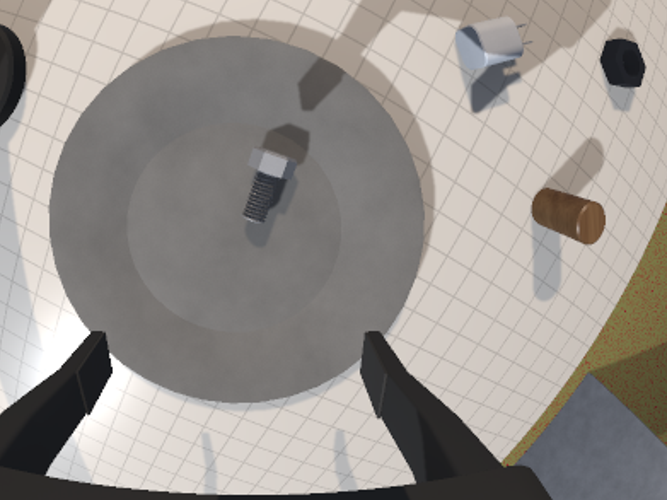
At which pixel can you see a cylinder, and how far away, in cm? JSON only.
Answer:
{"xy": [568, 215], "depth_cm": 25.7}

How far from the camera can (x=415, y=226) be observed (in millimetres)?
272

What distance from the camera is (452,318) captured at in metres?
0.32

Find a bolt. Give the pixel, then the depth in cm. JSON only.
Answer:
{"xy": [266, 181], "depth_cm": 24.4}

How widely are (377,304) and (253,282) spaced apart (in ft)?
0.29

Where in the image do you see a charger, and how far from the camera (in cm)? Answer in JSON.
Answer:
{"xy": [490, 43], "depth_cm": 23.0}

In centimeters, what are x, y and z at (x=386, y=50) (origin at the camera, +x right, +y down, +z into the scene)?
(4.0, -13.3, 25.3)

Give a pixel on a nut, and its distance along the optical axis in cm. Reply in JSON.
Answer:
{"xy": [630, 60], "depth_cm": 27.3}

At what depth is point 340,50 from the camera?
0.25 meters

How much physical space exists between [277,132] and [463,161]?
0.13m

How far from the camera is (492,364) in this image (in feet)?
1.11

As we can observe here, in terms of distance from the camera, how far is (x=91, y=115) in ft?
0.71

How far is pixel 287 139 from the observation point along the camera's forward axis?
0.26 meters

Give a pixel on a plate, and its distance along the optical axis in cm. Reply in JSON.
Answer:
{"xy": [191, 243], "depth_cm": 26.5}

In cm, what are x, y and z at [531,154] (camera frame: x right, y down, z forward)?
(15.6, -7.3, 29.1)

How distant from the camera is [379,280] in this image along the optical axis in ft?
0.93

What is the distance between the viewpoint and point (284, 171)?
238mm
